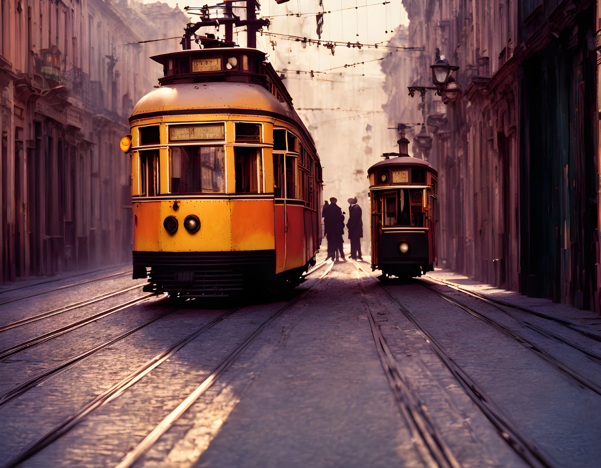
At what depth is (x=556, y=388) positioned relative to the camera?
5.36m

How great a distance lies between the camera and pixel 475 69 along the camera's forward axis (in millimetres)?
20109

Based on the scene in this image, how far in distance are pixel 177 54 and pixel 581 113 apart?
6.38 meters

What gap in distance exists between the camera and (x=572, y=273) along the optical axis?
1126 cm

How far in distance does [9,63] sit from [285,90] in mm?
8968

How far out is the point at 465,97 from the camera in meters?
21.6

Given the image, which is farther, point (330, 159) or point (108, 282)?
point (330, 159)

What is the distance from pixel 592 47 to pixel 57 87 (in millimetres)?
17975

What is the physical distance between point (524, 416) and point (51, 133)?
75.3 ft

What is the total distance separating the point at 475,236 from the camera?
20.1 m

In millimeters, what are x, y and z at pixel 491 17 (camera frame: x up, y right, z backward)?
(5461, 4837, -18344)

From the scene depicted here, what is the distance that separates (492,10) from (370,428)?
16141 mm

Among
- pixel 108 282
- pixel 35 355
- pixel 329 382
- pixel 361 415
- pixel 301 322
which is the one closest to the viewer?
pixel 361 415

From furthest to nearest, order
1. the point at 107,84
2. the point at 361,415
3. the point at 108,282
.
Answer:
the point at 107,84 → the point at 108,282 → the point at 361,415

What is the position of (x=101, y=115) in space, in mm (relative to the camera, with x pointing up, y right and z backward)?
(4997, -8429, -30734)

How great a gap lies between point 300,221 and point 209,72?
2931mm

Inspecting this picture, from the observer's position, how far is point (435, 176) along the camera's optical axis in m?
16.3

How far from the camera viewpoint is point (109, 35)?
34688 millimetres

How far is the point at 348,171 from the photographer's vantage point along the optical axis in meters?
72.9

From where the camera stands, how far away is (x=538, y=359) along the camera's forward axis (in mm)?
6473

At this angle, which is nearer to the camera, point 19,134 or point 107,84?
point 19,134

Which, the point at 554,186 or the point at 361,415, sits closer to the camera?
the point at 361,415

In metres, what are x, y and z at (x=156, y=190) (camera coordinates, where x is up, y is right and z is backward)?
(0.63, -2.11, -10.66)
